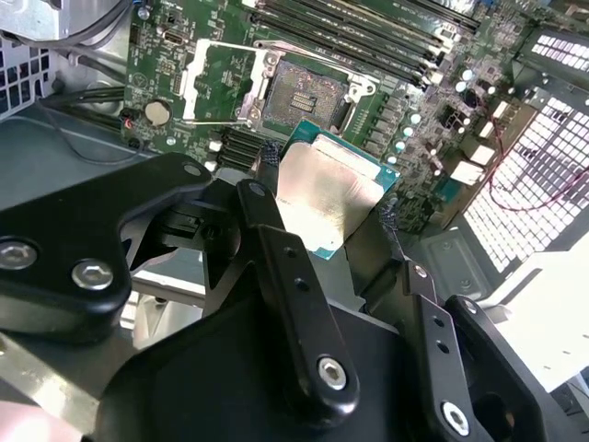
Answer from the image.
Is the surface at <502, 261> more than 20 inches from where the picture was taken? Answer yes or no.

No.

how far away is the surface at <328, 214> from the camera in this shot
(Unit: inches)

6.0 inches.

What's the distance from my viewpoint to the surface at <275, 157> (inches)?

5.5 inches.

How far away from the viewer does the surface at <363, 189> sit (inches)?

5.8 inches.

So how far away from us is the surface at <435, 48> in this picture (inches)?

10.7 inches.

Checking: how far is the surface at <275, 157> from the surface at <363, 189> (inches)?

1.5 inches.

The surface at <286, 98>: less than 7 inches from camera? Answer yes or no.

No.

